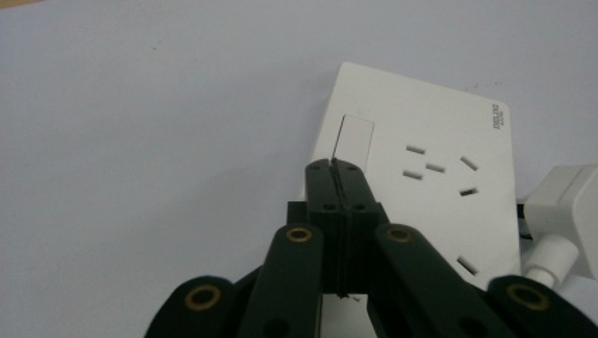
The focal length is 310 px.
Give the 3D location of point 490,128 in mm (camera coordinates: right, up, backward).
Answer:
(88, 19, -140)

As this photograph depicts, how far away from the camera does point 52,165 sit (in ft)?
0.475

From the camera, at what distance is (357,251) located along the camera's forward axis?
78 millimetres

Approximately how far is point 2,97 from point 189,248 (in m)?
0.135

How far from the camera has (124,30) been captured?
190 millimetres

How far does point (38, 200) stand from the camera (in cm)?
13.6

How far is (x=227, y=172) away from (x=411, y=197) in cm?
8.4

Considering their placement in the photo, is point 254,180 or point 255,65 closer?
point 254,180

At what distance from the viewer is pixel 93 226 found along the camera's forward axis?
0.133 meters

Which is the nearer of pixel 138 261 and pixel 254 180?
pixel 138 261

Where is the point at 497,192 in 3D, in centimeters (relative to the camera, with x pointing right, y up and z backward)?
(8.1, -0.9, -12.5)

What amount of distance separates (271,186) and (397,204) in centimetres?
5.9

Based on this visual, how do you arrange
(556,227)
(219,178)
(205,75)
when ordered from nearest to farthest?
(556,227)
(219,178)
(205,75)

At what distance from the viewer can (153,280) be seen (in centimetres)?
12.4

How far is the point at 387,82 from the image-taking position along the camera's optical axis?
150 mm

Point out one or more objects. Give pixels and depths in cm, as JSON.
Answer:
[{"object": "plug", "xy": [564, 211], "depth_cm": 11.0}, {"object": "power strip", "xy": [422, 175], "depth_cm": 12.6}]

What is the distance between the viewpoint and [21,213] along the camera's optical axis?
13.3 centimetres
